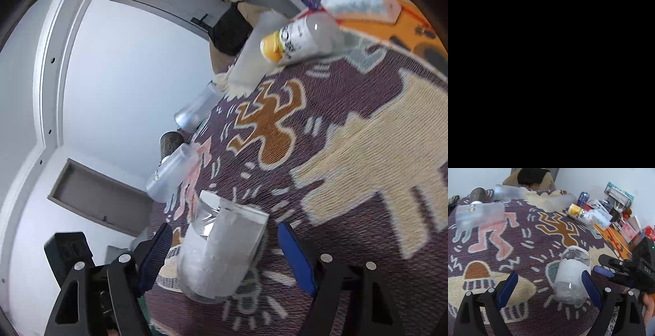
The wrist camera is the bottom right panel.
**Question:** Looking at this photo, what's the depth of the spot at pixel x=575, y=191? I need it in cm.
**Answer:** 109.9 cm.

**Question:** Nearer to camera: the patterned rug at x=523, y=241, or the spot at pixel x=586, y=314?
**Answer:** The spot at pixel x=586, y=314.

**Question:** Measure how far the patterned rug at x=523, y=241 and the frosted container at x=480, y=217 are from each other. I need it in cm.
**Answer:** 15.2 cm.

**Question:** How far off is the spot at pixel x=547, y=174 from whoever took this picture? I need it in cm.
**Answer:** 66.5 cm.

**Question:** Of the two, the spot at pixel x=522, y=243 and the spot at pixel x=564, y=324, which one is farther back?
**Answer:** The spot at pixel x=522, y=243.

**Question:** What's the length of the vector from the spot at pixel x=586, y=314 to the spot at pixel x=522, y=243? I need it in cm.
**Answer:** 23.1 cm.

